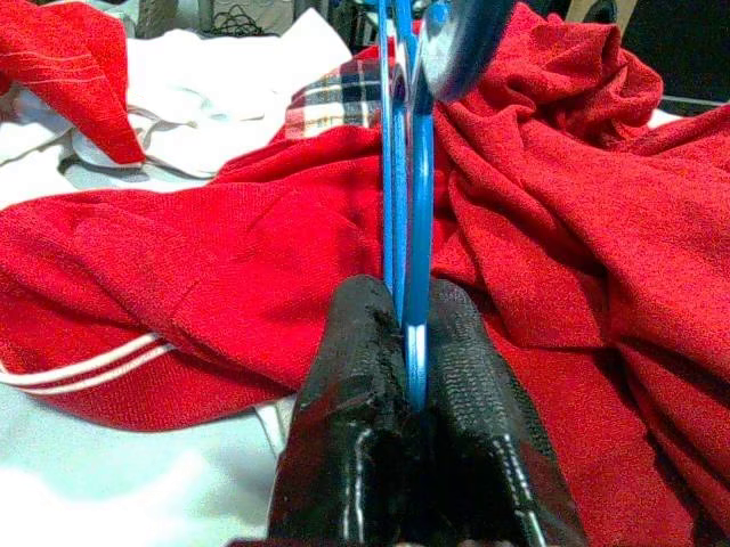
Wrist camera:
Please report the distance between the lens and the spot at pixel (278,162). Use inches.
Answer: 7.4 inches
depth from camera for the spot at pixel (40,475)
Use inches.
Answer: 5.5 inches
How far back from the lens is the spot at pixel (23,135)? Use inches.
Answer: 11.2 inches
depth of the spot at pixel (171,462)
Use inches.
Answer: 5.8 inches
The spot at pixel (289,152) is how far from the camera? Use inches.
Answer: 7.5 inches
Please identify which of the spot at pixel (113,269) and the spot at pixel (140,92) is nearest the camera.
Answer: the spot at pixel (113,269)
